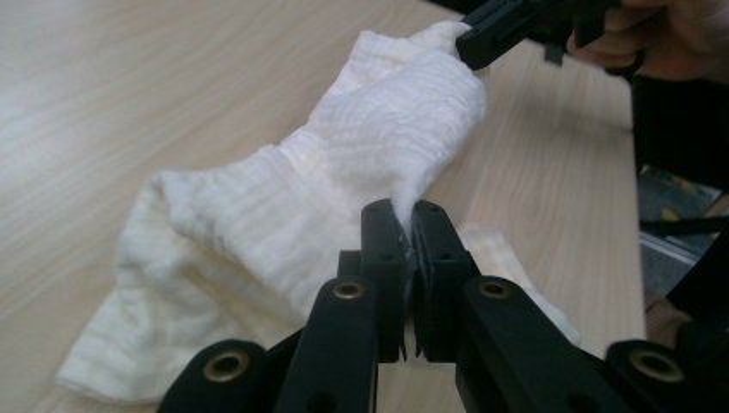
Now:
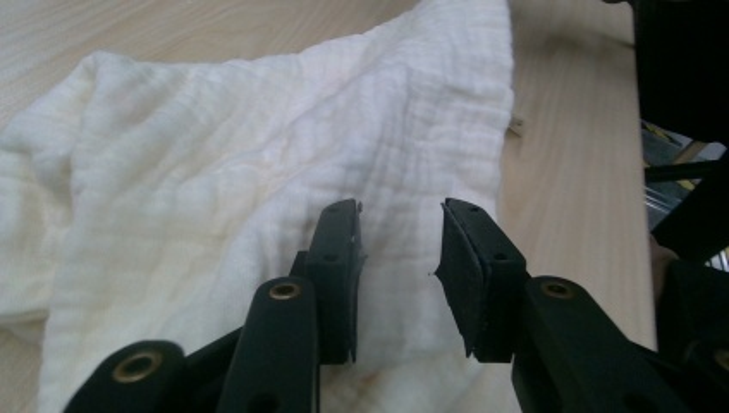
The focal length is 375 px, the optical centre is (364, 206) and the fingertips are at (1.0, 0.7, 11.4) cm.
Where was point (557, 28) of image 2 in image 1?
[559, 115]
